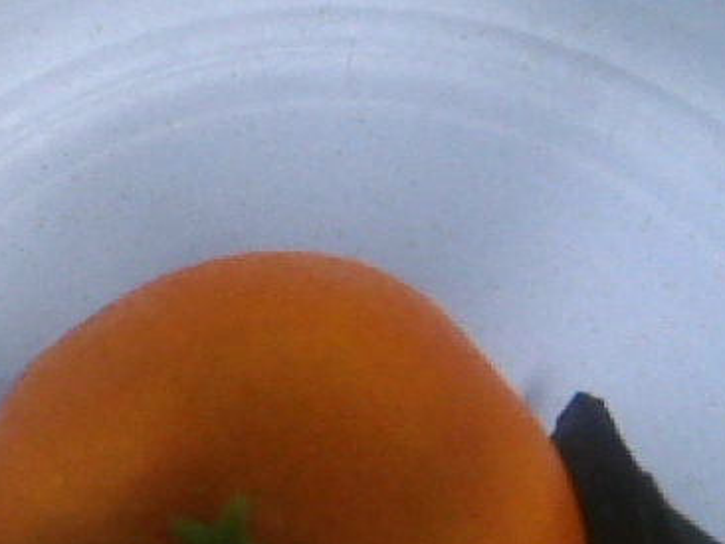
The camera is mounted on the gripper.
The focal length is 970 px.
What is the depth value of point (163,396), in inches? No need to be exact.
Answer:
3 inches.
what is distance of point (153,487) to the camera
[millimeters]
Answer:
Depth: 83 millimeters.
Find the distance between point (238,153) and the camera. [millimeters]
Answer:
It's 167 millimeters away.
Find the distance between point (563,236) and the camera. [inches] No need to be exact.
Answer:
6 inches or so.
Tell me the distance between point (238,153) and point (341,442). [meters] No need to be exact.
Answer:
That's roughly 0.09 meters.
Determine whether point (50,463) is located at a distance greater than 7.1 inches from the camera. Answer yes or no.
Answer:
No.
